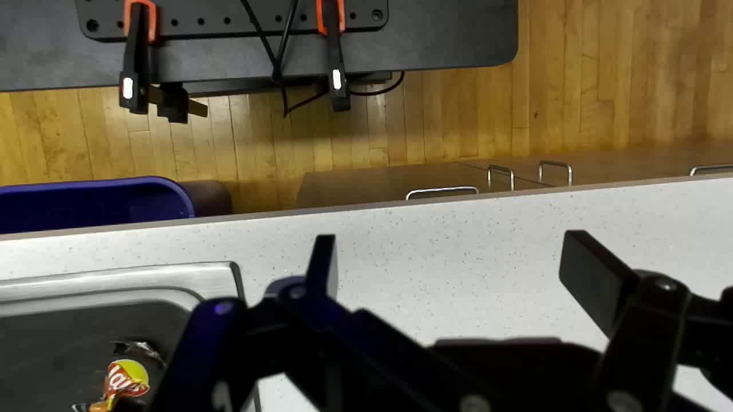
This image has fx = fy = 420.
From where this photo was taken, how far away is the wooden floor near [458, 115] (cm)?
134.5 cm

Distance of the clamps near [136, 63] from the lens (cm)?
39.2 cm

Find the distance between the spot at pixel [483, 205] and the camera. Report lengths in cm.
47.0 cm

